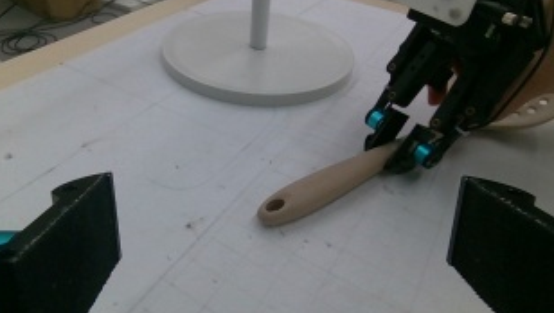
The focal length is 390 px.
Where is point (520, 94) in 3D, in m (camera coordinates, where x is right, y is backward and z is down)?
(0.165, -0.280, -0.042)

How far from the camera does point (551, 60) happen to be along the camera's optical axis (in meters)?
0.270

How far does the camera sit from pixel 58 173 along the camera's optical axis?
27.0 cm

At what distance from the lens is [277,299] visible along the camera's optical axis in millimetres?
215

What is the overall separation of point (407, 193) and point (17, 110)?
1.082 ft

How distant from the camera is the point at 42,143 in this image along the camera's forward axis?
29.3cm

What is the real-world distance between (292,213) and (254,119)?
0.120 metres

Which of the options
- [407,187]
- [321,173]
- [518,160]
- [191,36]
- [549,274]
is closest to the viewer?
[549,274]

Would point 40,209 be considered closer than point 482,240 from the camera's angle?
No

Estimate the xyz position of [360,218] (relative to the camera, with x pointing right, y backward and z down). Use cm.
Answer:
(5.6, -27.1, 4.3)

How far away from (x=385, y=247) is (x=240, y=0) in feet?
1.511

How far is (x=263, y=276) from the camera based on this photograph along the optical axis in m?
0.226

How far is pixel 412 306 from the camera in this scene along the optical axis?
222mm

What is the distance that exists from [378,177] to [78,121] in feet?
0.822

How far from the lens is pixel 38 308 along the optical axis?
6.3 centimetres

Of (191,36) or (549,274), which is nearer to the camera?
(549,274)

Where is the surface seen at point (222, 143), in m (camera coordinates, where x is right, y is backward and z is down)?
(-0.045, -0.318, -0.011)

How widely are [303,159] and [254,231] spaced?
0.280 ft

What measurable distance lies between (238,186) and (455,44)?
17.5 centimetres

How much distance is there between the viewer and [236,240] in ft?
0.798

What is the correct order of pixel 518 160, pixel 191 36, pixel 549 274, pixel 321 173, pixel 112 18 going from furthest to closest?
pixel 112 18 → pixel 191 36 → pixel 518 160 → pixel 321 173 → pixel 549 274

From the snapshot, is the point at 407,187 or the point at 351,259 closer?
the point at 351,259

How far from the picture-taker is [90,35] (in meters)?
0.453
